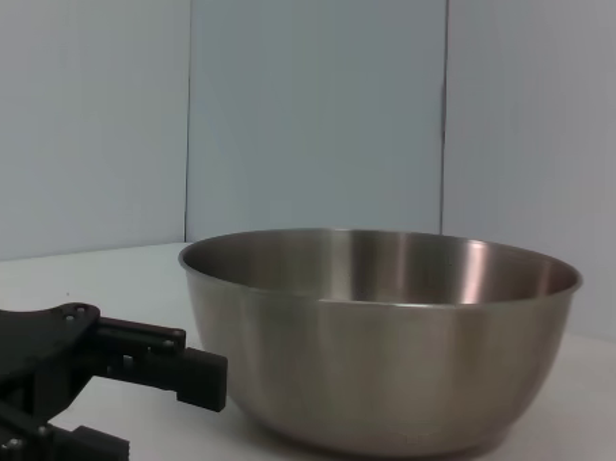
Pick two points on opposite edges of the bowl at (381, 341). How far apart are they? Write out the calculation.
Actual span ≈ 18.0 cm
Edges: (200, 335), (556, 352)
Span in the image = sqrt((556 - 200)^2 + (352 - 335)^2) = 356 px
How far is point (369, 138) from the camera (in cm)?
84.2
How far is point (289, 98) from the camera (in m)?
0.93
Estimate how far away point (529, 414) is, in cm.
49.2
